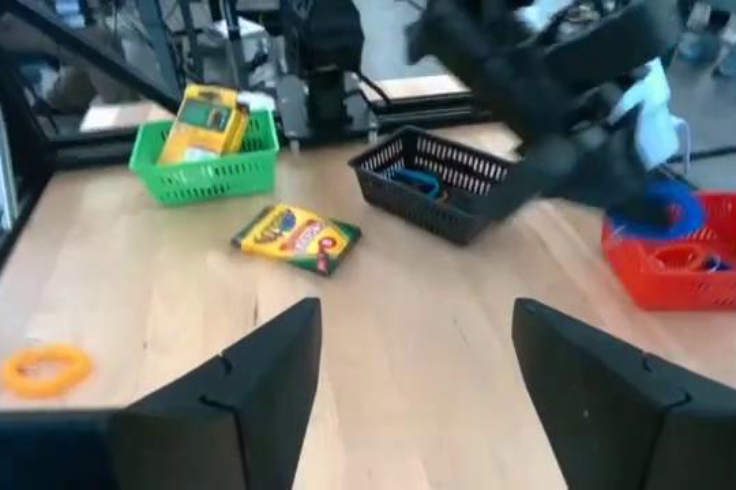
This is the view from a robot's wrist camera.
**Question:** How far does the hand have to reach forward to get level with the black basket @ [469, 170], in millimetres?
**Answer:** 401 mm

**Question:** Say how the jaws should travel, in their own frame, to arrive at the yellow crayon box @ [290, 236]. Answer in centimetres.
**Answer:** Left 10.1 cm, down 9.3 cm, forward 32.0 cm

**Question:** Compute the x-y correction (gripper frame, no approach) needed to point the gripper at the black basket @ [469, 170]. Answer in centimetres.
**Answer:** Right 8.8 cm, down 4.4 cm

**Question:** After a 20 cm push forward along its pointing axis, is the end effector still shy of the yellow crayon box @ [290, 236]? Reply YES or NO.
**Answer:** YES

